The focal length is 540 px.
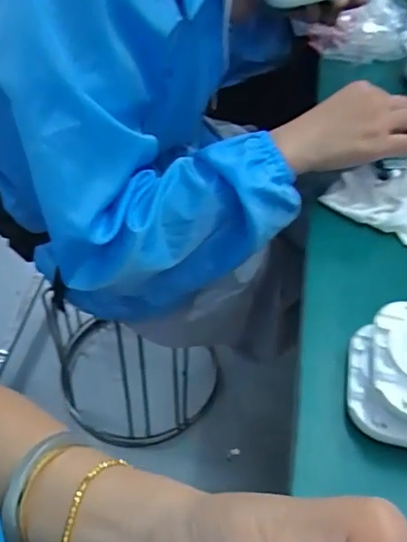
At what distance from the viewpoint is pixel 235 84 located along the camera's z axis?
104.5 centimetres

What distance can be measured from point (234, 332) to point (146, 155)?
413 millimetres

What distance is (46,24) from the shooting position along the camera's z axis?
1.363ft

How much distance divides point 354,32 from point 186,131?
0.270 m

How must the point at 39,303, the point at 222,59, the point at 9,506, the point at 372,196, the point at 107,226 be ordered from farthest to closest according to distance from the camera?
the point at 39,303
the point at 222,59
the point at 372,196
the point at 107,226
the point at 9,506

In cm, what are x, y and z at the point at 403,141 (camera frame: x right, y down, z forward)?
(17.8, -11.5, 49.1)

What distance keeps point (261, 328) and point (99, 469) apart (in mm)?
610

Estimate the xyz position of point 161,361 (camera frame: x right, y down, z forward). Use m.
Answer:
(-0.100, 0.218, 1.288)

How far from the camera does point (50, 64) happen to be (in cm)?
40.4

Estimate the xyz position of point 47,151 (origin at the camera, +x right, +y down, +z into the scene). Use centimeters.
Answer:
(-12.5, -9.6, 43.2)

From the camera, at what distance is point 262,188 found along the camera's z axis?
46.3cm

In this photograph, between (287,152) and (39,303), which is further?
(39,303)

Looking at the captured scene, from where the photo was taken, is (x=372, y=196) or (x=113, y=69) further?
(x=372, y=196)

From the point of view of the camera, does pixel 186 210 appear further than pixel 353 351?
Yes

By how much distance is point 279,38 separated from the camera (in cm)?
92.2

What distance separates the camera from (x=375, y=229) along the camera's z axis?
51.3cm

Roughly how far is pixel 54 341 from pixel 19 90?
2.664ft

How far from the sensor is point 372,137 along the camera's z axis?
479mm

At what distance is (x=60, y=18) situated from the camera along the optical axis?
0.413 meters

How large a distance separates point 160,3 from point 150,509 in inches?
15.31

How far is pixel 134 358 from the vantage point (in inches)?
52.23

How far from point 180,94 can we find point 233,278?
27.1cm

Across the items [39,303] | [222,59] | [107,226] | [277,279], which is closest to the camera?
[107,226]
